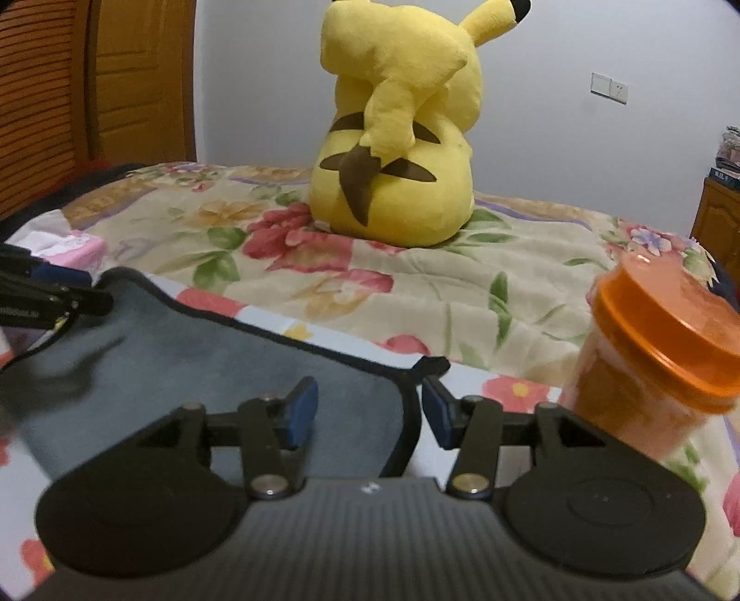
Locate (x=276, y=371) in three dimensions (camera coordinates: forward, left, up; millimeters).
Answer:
(218, 64, -45)

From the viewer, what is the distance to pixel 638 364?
85mm

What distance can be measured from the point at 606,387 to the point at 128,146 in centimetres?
176.8

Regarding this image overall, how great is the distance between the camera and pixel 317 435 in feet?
0.582

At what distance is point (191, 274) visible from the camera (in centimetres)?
37.1

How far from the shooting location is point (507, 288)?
37.8 centimetres

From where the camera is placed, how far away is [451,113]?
0.417 meters

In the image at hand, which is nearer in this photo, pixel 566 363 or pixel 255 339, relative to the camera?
pixel 255 339

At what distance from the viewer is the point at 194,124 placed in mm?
1479

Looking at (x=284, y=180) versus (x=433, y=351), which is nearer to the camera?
(x=433, y=351)

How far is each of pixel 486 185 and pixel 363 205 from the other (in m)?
1.100

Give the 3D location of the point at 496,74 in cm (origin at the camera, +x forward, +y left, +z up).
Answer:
(105.8, -48.2, 89.7)

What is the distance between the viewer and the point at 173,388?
19.2cm

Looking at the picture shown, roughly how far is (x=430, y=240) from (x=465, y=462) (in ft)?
1.346

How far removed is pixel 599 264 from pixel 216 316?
53.4 centimetres

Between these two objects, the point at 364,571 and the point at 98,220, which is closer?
the point at 364,571

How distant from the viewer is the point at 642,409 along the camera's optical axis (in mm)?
89

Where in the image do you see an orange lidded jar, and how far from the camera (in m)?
[656, 351], 0.080 m
